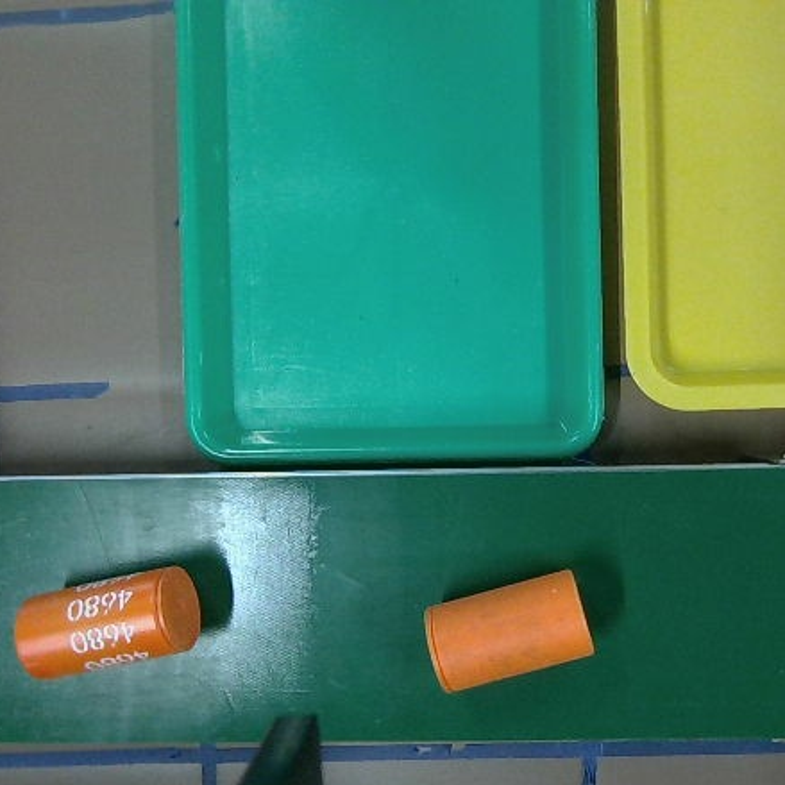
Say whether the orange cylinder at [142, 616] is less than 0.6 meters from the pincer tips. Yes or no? yes
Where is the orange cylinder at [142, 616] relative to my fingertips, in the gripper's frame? left by 0.204 meters, then down by 0.071 meters, then forward by 0.269 meters
